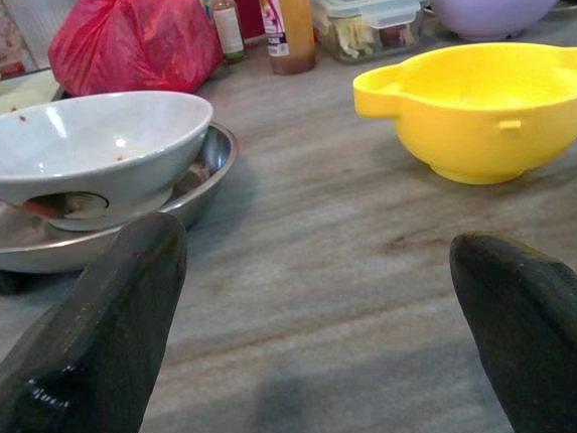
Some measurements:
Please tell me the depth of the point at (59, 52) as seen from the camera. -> 419 mm
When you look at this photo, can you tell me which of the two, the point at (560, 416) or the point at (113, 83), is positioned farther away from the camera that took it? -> The point at (113, 83)
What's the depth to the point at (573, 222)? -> 193 mm
